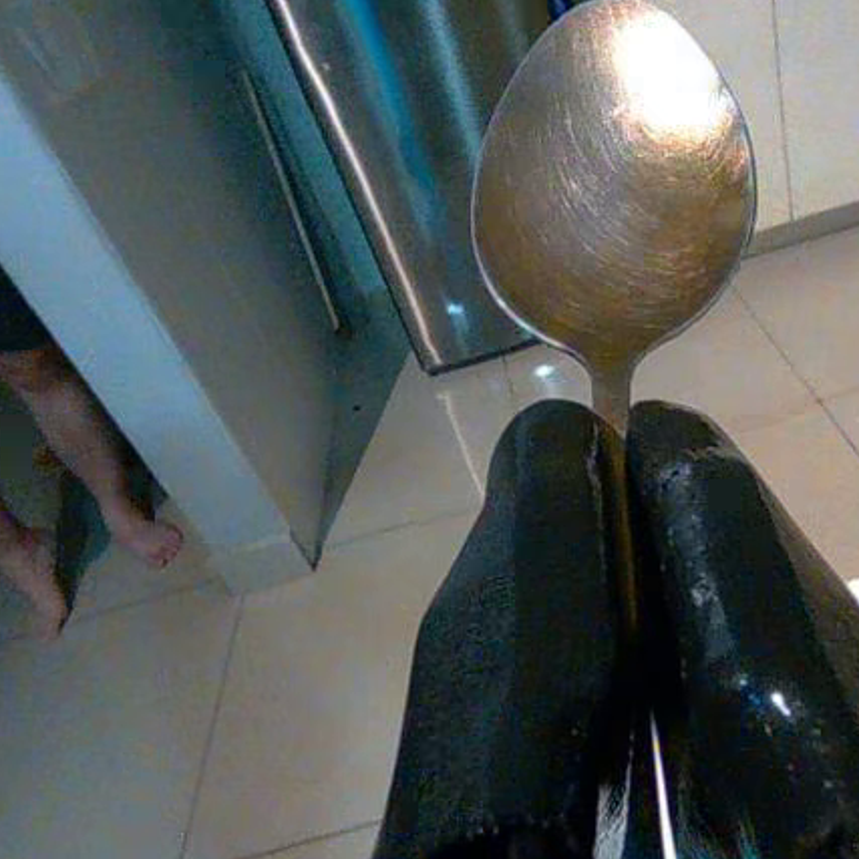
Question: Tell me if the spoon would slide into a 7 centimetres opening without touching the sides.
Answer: Yes.

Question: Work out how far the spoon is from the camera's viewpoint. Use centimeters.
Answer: Approx. 12.2 centimetres.

